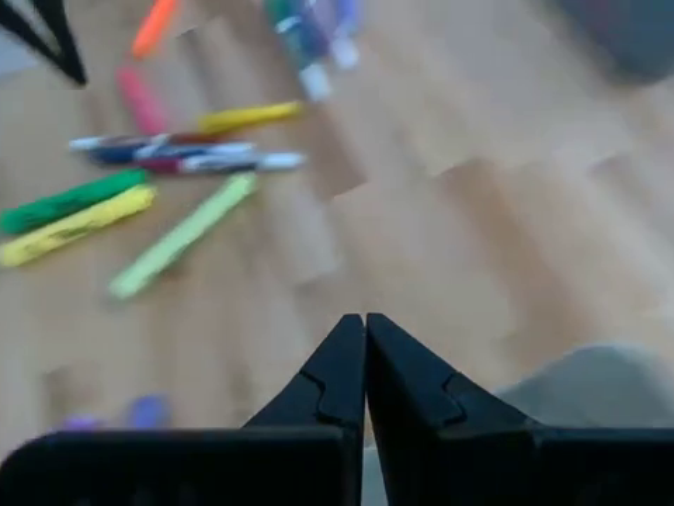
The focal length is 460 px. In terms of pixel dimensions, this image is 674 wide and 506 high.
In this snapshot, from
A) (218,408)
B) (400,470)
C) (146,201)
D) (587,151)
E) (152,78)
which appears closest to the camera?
(400,470)

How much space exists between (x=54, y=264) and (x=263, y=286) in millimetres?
170

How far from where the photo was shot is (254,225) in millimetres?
329

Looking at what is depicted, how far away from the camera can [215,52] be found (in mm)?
403

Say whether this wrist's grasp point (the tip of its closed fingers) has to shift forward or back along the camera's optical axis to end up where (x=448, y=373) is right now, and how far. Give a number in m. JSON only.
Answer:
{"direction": "back", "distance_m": 0.035}

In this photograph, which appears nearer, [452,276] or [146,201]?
[452,276]

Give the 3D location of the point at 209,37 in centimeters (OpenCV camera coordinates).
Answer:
(-11.7, -19.7, 41.1)

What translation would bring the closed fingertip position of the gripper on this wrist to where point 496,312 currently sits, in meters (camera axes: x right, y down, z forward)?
(0.090, 0.018, 0.172)

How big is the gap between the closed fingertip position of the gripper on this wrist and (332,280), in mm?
195

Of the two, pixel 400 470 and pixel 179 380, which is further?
pixel 179 380

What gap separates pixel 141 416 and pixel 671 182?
0.368 metres

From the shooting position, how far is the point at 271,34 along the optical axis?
401mm

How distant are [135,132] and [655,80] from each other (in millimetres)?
402

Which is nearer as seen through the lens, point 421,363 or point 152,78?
point 421,363

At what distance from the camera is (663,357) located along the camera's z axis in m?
0.258

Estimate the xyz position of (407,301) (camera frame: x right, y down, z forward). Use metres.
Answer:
(0.045, 0.031, 0.291)

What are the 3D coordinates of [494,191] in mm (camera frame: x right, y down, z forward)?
(107, -42, 312)

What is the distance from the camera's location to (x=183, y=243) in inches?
12.59

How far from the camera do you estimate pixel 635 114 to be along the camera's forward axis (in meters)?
0.319

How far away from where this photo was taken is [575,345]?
26.7 cm

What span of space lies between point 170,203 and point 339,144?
0.450 feet

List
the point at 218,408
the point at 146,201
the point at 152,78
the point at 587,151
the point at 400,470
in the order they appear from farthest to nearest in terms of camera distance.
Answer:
the point at 152,78 > the point at 146,201 > the point at 587,151 > the point at 218,408 > the point at 400,470

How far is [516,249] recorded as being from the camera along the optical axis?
29.4 centimetres

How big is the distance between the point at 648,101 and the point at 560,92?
57 millimetres

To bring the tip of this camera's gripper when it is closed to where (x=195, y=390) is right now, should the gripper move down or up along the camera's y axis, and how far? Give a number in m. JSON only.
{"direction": "down", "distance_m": 0.069}

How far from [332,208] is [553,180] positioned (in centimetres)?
15.2

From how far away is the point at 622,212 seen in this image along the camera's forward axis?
0.963 feet
